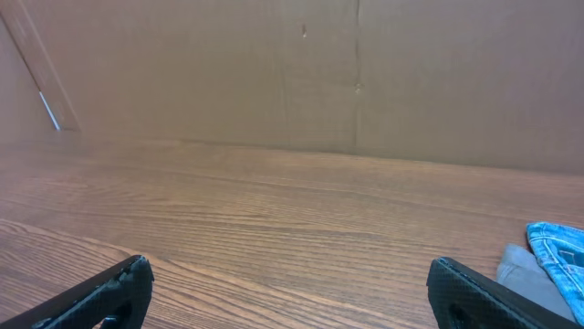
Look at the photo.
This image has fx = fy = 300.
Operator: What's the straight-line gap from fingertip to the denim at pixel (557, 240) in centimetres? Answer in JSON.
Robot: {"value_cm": 38.9}
